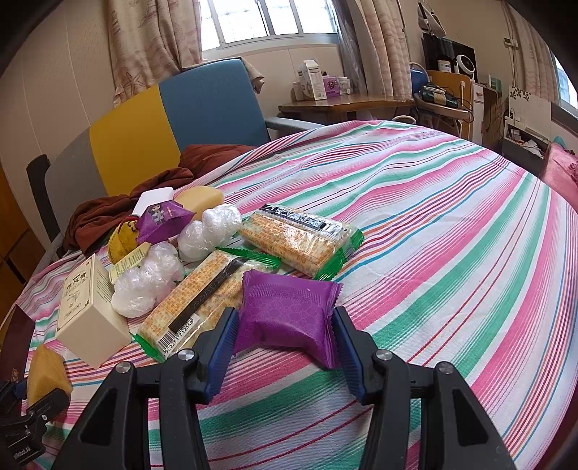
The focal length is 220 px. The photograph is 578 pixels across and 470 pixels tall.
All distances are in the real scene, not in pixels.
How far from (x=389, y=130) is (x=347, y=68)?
45.08 inches

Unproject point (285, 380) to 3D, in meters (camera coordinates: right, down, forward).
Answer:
(0.001, 0.068, 0.103)

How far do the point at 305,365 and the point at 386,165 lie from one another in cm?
27.2

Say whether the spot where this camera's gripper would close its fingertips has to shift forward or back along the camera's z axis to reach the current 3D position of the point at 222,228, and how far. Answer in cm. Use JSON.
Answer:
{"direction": "forward", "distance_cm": 5.1}

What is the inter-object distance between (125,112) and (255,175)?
845mm

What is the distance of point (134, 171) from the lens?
2.391 feet

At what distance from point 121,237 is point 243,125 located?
2.615ft

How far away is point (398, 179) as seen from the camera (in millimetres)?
232

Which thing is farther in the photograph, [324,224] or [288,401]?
[324,224]

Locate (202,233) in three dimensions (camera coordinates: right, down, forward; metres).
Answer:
(-0.069, -0.016, 0.180)

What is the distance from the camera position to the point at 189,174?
362mm

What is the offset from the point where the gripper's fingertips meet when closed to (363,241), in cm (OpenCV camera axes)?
(6.2, -4.5, 3.8)

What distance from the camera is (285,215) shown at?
18.9 cm

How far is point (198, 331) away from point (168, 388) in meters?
0.066

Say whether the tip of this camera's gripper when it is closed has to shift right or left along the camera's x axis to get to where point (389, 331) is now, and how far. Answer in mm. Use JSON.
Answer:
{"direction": "right", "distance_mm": 59}

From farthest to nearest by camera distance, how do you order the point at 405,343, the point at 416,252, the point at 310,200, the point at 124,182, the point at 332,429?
1. the point at 124,182
2. the point at 310,200
3. the point at 416,252
4. the point at 405,343
5. the point at 332,429

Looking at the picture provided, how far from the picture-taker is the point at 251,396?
99 mm

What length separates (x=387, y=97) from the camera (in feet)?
2.753

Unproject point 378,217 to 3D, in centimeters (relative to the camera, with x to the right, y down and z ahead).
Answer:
(8.6, -3.2, 18.7)

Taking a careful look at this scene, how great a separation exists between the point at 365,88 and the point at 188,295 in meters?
1.569

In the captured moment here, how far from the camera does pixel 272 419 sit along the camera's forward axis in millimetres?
87

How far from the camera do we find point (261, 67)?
917 mm

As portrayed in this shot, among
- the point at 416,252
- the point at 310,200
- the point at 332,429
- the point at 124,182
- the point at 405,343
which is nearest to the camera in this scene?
the point at 332,429

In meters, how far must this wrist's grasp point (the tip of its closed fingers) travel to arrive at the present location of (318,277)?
0.033

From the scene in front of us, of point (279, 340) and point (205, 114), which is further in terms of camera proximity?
point (205, 114)

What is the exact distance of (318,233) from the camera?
0.531 ft

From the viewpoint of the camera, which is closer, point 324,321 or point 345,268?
point 324,321
